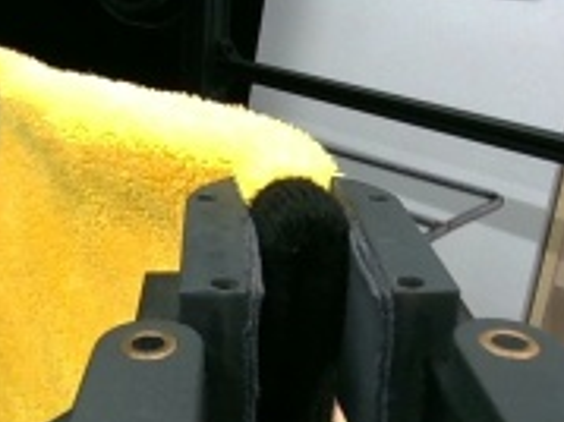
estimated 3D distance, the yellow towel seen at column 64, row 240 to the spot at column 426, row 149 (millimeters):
1449
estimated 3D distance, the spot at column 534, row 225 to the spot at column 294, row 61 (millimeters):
675
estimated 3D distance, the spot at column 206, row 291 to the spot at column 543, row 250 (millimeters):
1488
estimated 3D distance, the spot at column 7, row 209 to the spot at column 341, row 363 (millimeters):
123
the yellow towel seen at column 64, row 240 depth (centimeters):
17.1
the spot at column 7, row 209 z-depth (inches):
7.2
